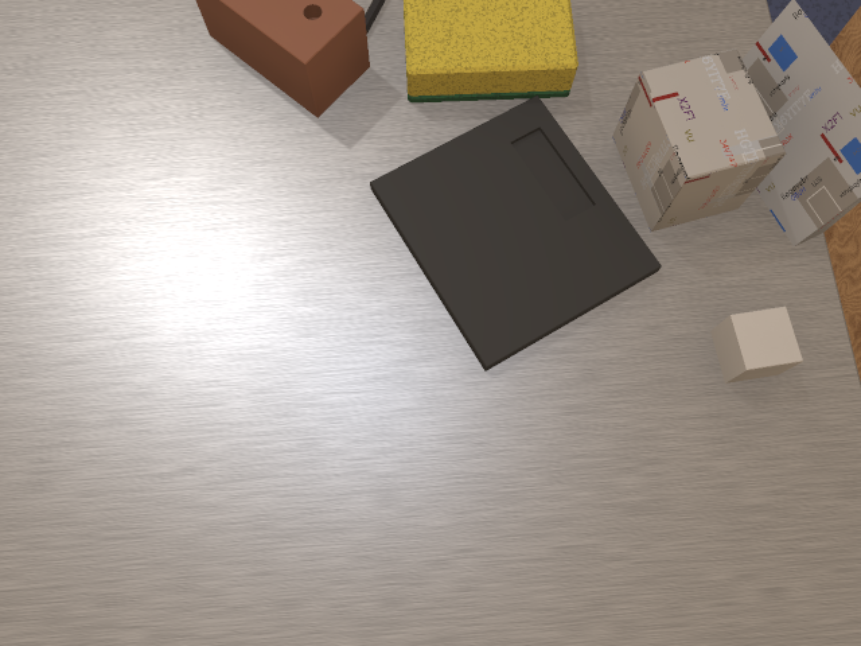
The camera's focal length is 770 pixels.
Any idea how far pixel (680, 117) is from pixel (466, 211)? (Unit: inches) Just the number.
4.7
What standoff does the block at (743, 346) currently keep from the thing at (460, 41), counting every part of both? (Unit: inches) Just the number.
6.3
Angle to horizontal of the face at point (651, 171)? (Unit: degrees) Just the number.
90
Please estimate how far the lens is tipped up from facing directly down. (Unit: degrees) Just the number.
18
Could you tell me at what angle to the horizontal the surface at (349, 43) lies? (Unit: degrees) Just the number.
90
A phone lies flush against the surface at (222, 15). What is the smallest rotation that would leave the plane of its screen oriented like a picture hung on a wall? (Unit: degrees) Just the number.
0
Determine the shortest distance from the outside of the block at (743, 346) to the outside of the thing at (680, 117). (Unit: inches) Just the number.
2.5
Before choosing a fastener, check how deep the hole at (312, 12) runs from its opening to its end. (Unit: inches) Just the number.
0.4
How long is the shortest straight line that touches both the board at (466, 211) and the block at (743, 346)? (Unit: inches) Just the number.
1.7
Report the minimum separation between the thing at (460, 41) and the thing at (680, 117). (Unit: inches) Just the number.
1.4
